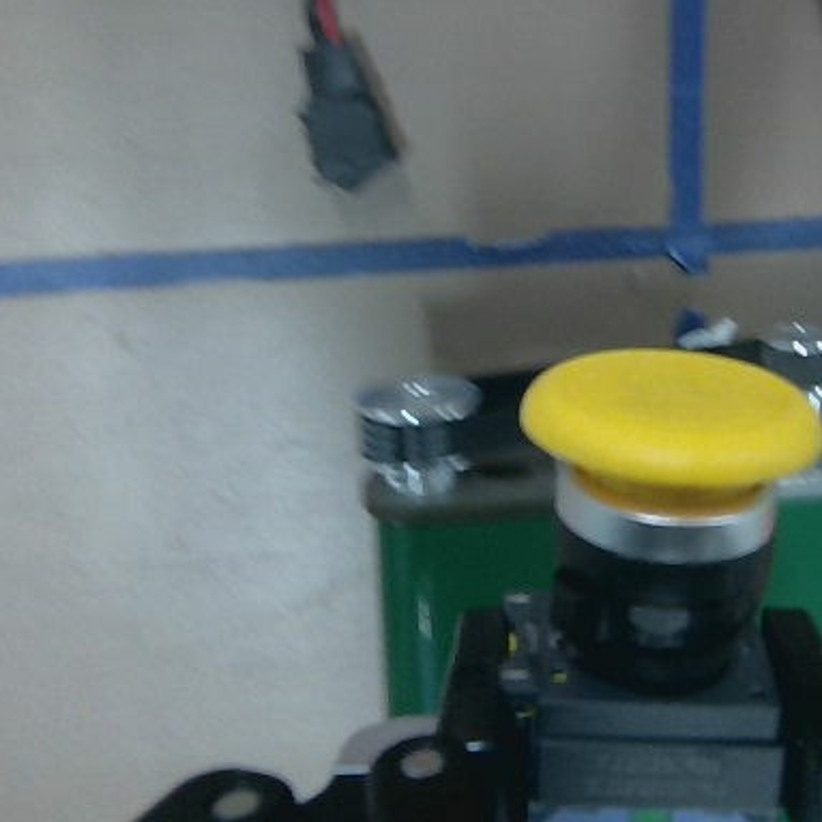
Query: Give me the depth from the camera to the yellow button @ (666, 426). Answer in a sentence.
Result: The depth is 12.3 centimetres.
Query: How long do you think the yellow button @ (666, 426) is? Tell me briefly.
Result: 3.8 centimetres end to end.
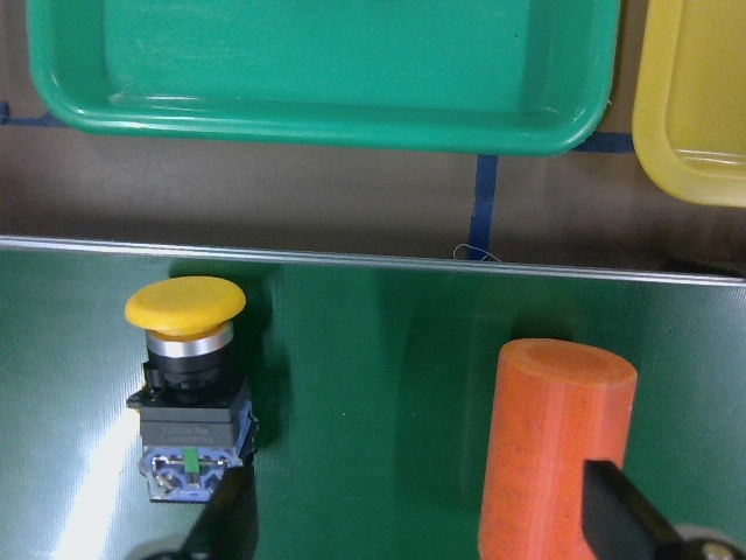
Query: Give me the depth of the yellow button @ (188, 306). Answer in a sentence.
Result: The depth is 18.1 centimetres.
